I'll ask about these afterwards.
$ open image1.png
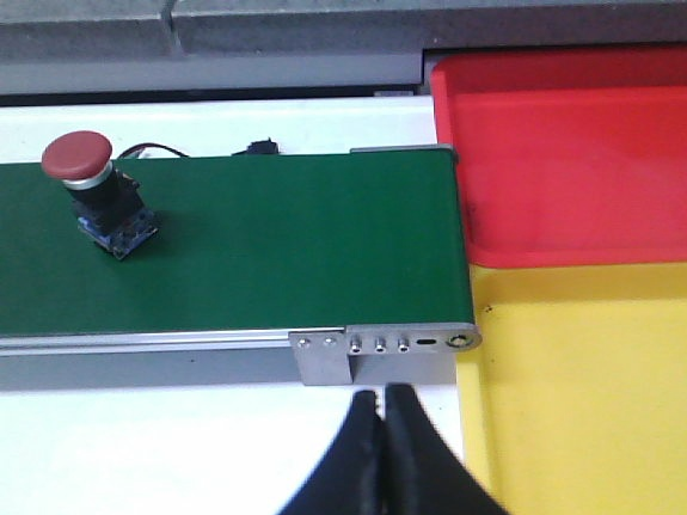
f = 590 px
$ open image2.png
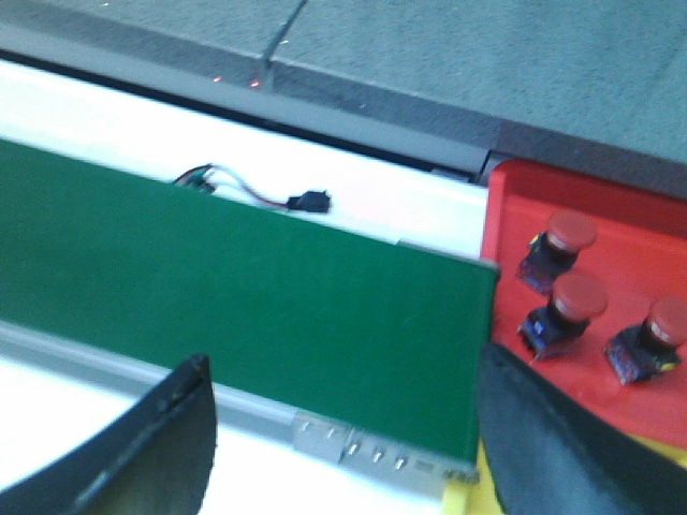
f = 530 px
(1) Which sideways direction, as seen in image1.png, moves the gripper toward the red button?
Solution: left
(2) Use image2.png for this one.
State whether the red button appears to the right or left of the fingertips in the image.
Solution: right
